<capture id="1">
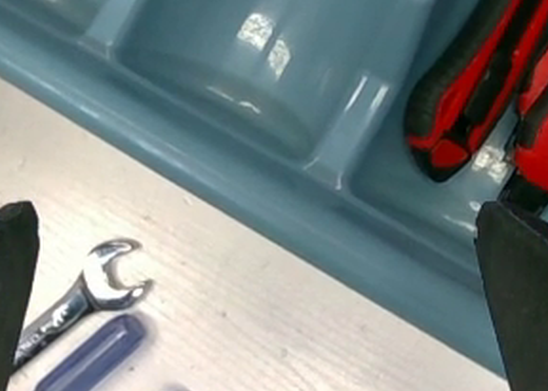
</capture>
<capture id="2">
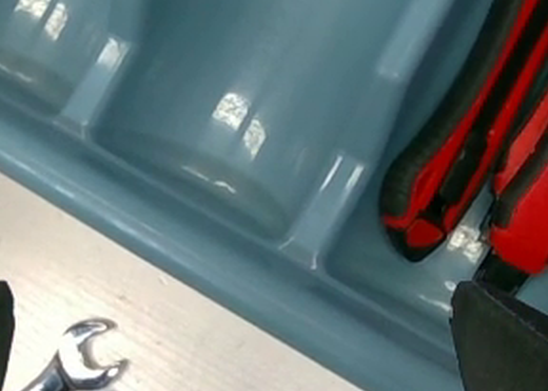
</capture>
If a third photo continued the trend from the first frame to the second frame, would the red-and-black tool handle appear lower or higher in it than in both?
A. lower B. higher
A
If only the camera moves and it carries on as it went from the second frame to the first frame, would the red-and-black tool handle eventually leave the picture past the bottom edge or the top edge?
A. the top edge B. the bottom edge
A
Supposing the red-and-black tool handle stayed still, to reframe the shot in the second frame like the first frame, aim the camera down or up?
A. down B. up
A
